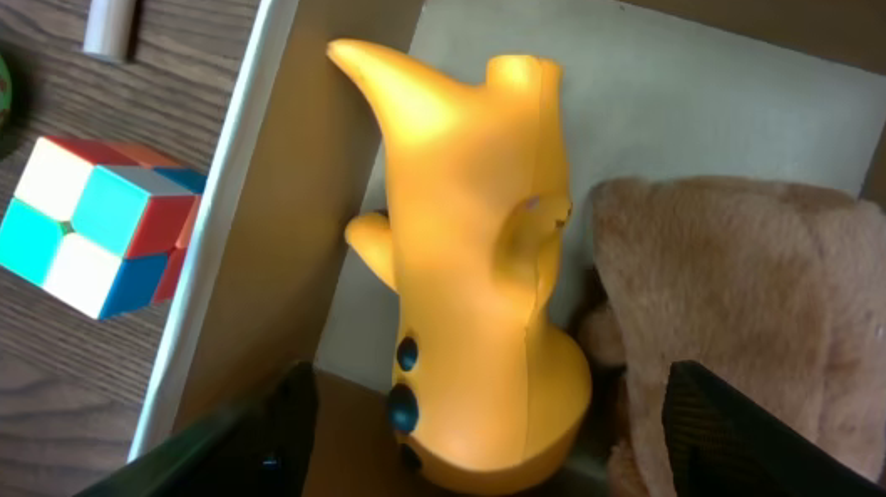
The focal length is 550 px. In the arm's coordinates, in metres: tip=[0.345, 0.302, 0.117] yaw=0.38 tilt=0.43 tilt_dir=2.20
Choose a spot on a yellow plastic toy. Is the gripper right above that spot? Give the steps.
Yellow plastic toy: at (469, 245)
Spot straight below the gripper: (504, 314)
Offset right in the image ≈ -0.010 m
Offset up in the image ≈ 0.019 m
Image right, in the arm's axes = (cos(yaw), sin(yaw)) = (cos(0.38), sin(0.38)) = (0.929, 0.371)
Image up, in the arm's axes = (-sin(yaw), cos(yaw)) = (-0.371, 0.929)
Move = offset right × image right + offset up × image up = -0.010 × (0.929, 0.371) + 0.019 × (-0.371, 0.929) = (-0.016, 0.014) m
Target = tip + move = (0.345, 0.302) + (-0.016, 0.014) = (0.329, 0.316) m
Length of the move = √((-0.016)² + 0.014²) = 0.021 m
Lined up (within 0.02 m)? 0.021 ≥ 0.02, so no
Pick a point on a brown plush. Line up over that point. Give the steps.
Brown plush: at (754, 312)
Spot straight below the gripper: (504, 314)
Offset right in the image ≈ 0.061 m
Offset up in the image ≈ 0.007 m
Image right, in the arm's axes = (cos(yaw), sin(yaw)) = (cos(0.38), sin(0.38)) = (0.929, 0.371)
Image up, in the arm's axes = (-sin(yaw), cos(yaw)) = (-0.371, 0.929)
Move = offset right × image right + offset up × image up = 0.061 × (0.929, 0.371) + 0.007 × (-0.371, 0.929) = (0.054, 0.029) m
Target = tip + move = (0.345, 0.302) + (0.054, 0.029) = (0.399, 0.331) m
Length of the move = √(0.054² + 0.029²) = 0.061 m
Lined up before the move (within 0.02 m)? 0.061 ≥ 0.02, so no
